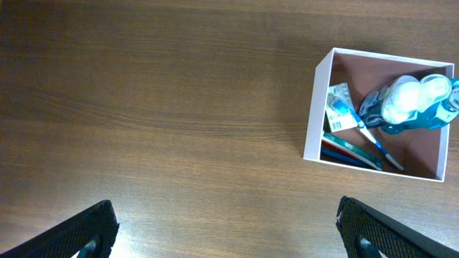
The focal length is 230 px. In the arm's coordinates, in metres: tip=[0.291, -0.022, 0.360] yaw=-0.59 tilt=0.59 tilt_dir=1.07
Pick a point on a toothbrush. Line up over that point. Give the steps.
Toothbrush: at (340, 107)
Spot straight below the gripper: (240, 170)
Offset right in the picture ≈ 0.184 m
Offset up in the picture ≈ 0.119 m
Picture right, in the arm's axes = (cos(yaw), sin(yaw)) = (cos(-0.59), sin(-0.59)) = (0.831, -0.556)
Picture up, in the arm's axes = (-sin(yaw), cos(yaw)) = (0.556, 0.831)
Move = offset right · picture right + offset up · picture up = 0.184 · (0.831, -0.556) + 0.119 · (0.556, 0.831) = (0.219, -0.003) m
Goal = tip + move = (0.291, -0.022) + (0.219, -0.003) = (0.510, -0.025) m
Length of the move = √(0.219² + (-0.003)²) = 0.219 m
Lined up already (within 0.02 m)? 0.219 ≥ 0.02, so no
